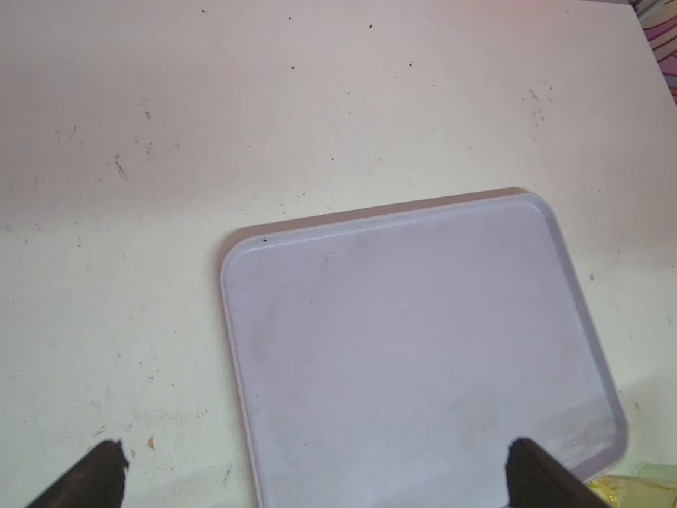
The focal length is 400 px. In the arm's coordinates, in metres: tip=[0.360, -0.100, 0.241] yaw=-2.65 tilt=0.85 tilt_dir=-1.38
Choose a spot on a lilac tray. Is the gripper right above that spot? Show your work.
Lilac tray: pixel (412, 336)
Going straight down, the gripper lands at: (214, 414)
Gap right in the image ≈ 0.174 m
Gap up in the image ≈ 0.059 m
Image right, in the arm's axes = (cos(yaw), sin(yaw)) = (cos(-2.65), sin(-2.65)) = (-0.882, -0.472)
Image up, in the arm's axes = (-sin(yaw), cos(yaw)) = (0.472, -0.882)
Move = gap right * image right + gap up * image up = 0.174 * (-0.882, -0.472) + 0.059 * (0.472, -0.882) = (-0.126, -0.134) m
Target = tip + move = (0.360, -0.100) + (-0.126, -0.134) = (0.234, -0.234) m
Length of the move = sqrt((-0.126)^2 + (-0.134)^2) = 0.184 m
Lined up (within 0.02 m)? 0.184 >= 0.02, so no
